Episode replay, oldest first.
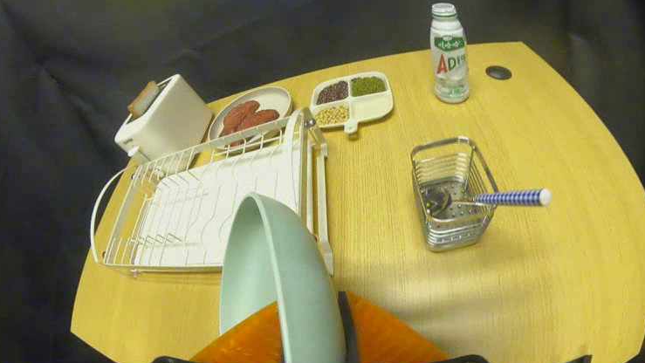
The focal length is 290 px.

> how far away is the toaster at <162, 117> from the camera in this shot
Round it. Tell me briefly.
Maybe 49 cm.
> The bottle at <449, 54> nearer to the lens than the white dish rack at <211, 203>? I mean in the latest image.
Yes
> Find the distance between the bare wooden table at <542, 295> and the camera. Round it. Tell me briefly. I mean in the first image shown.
It's 22 cm away.
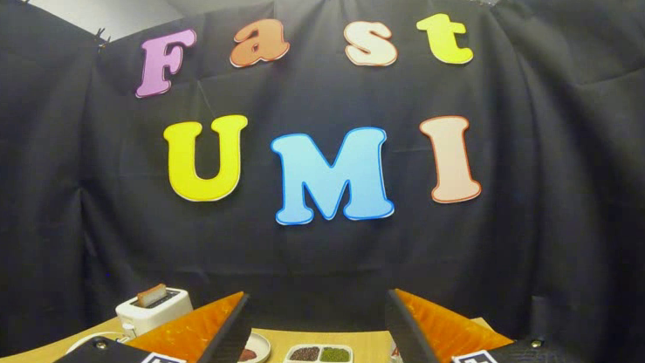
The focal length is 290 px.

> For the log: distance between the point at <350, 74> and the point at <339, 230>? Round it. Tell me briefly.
It comes to 54 cm.
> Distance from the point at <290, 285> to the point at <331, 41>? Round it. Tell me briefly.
I'd say 90 cm.
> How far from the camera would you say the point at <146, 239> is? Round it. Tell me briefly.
The depth is 80 cm.
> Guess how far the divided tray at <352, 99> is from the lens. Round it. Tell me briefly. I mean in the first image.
About 51 cm.
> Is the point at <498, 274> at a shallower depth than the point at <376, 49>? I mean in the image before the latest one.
Yes
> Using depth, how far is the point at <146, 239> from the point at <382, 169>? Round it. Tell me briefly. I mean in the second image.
About 79 cm.
